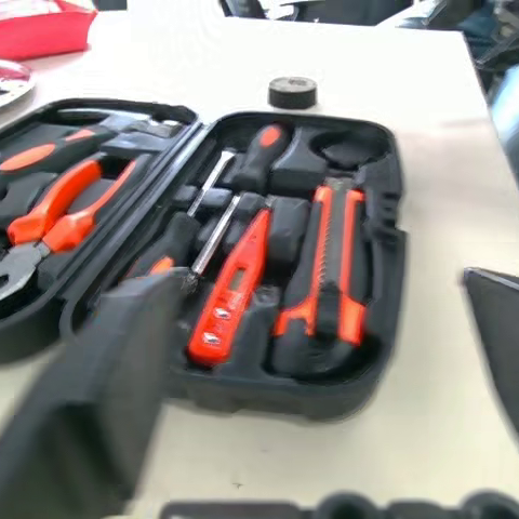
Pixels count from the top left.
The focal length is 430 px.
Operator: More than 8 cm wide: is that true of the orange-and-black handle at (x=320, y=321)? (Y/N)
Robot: N
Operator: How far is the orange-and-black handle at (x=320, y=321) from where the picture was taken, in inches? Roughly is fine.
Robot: Estimated at 7 in.
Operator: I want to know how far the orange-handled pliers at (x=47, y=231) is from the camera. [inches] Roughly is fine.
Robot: About 9 in from the camera.
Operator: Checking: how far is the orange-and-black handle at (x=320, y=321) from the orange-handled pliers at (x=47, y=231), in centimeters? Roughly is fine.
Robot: approx 15 cm
